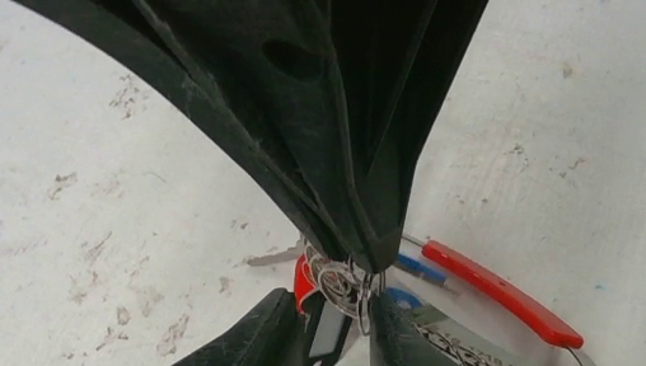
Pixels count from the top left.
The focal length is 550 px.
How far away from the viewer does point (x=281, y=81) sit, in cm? It's roughly 8.5 cm from the lens.
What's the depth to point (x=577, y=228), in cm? Roughly 24.4 cm from the viewpoint.
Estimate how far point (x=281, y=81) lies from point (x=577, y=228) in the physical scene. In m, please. Around 0.204 m.
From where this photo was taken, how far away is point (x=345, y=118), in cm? I'd estimate 9.2 cm.
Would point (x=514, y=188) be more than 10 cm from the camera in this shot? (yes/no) Yes.
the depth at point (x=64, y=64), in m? 0.401 m, roughly.
